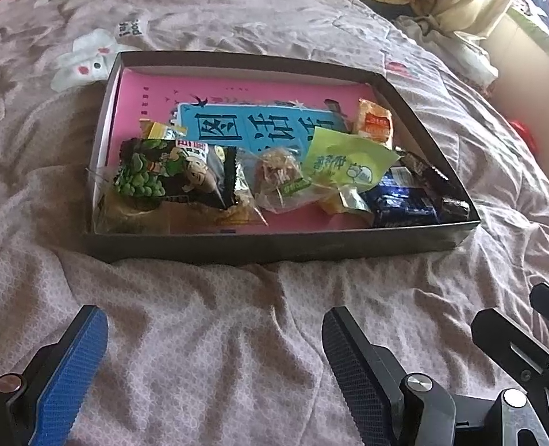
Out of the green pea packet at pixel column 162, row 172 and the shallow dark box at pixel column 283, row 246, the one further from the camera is the shallow dark box.
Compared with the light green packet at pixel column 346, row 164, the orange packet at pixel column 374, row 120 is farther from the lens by 0.08 m.
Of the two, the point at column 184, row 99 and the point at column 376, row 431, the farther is the point at column 184, row 99.
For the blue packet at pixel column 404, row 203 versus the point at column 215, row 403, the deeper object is the blue packet at pixel column 404, row 203.
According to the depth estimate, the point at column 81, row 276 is 0.17 m from the camera.
